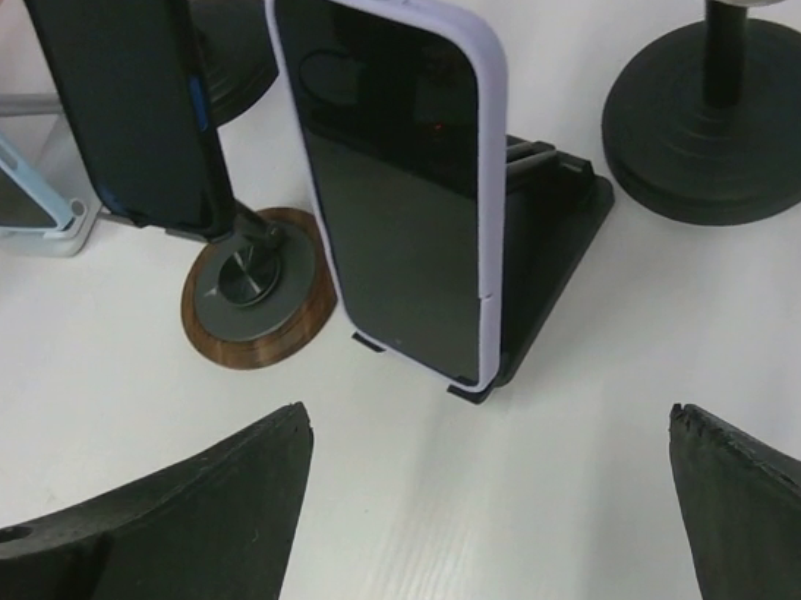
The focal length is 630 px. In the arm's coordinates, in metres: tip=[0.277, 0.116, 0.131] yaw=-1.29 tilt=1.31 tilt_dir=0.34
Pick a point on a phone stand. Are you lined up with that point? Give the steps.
Phone stand: pixel (560, 198)
Where the gripper would land if lowered straight down: (562, 504)
Error right in the image ≈ 0.007 m
Error up in the image ≈ 0.146 m
Image right, in the arm's axes = (cos(yaw), sin(yaw)) = (cos(-1.29), sin(-1.29)) = (0.277, -0.961)
Image up, in the arm's axes = (-sin(yaw), cos(yaw)) = (0.961, 0.277)
Move = error right × image right + error up × image up = 0.007 × (0.277, -0.961) + 0.146 × (0.961, 0.277) = (0.142, 0.034) m
Goal = tip + move = (0.277, 0.116) + (0.142, 0.034) = (0.419, 0.150) m
Length of the move = √(0.142² + 0.034²) = 0.146 m
Lined up (within 0.02 m)? 0.146 ≥ 0.02, so no
